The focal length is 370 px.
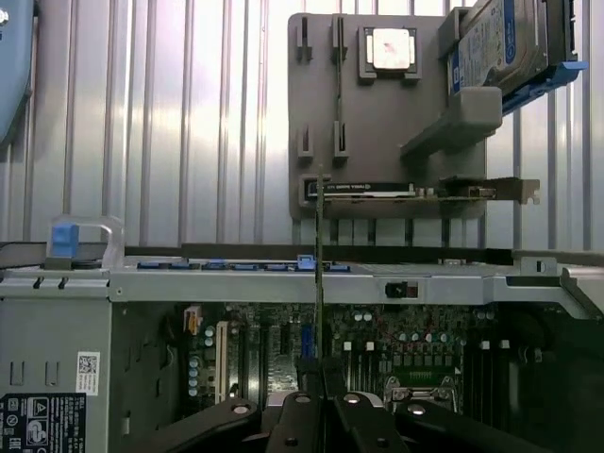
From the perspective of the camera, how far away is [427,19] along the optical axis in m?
0.397

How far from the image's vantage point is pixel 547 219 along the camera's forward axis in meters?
0.404

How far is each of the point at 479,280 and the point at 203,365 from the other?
26.7 centimetres

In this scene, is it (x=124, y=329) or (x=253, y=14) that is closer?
(x=124, y=329)

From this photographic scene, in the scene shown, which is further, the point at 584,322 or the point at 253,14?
the point at 253,14

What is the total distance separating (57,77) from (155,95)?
10.4cm

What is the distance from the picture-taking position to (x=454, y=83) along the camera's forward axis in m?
0.372

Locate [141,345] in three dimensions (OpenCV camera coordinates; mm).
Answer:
(-115, 83, 266)

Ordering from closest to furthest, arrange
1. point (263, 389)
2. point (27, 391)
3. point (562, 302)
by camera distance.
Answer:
point (27, 391) < point (562, 302) < point (263, 389)

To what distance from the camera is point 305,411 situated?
0.332ft

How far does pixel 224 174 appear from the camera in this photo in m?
0.387

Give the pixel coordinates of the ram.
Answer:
(320, 265)

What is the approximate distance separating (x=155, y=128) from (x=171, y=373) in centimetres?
24.4

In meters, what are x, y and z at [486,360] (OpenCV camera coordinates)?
(0.187, 0.131, 0.372)

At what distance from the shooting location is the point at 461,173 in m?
0.394

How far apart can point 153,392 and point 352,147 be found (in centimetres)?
29.0

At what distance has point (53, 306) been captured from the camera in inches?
8.55

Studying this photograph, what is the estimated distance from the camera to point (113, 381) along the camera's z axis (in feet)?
0.737
